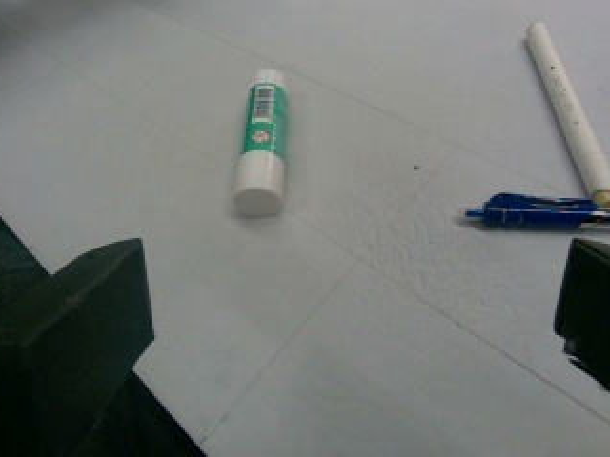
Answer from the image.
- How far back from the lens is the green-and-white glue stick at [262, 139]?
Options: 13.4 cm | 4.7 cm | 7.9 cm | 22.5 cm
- 22.5 cm
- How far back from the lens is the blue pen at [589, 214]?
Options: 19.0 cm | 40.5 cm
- 19.0 cm
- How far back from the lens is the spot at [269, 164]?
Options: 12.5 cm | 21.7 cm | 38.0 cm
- 21.7 cm
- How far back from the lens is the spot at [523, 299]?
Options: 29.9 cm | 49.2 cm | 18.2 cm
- 18.2 cm
